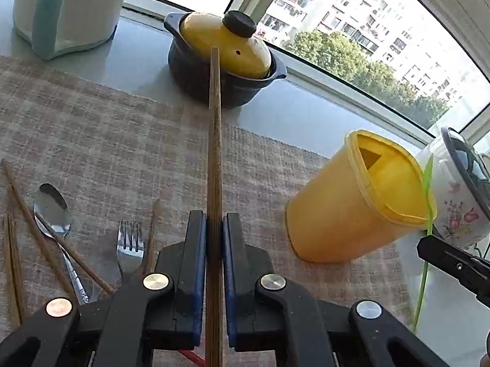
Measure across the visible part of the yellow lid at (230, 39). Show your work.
Actual size ≈ 14.1 cm
Opposite edges: (188, 14), (270, 64)
Size in pixels = sqrt((270 - 188)^2 + (64 - 14)^2) = 96 px
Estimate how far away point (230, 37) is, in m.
0.410
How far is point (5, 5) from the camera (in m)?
0.404
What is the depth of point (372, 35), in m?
0.612
